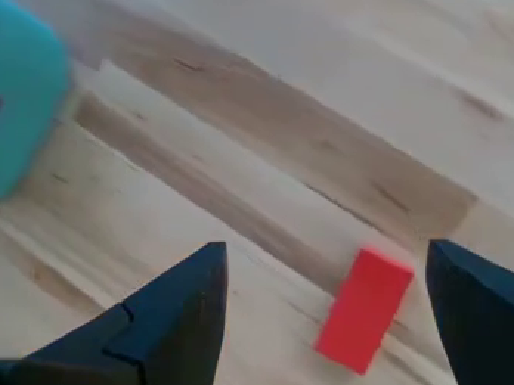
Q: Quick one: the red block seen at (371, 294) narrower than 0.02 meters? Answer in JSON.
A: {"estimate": false}
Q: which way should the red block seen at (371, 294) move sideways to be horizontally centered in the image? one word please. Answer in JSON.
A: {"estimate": "left"}
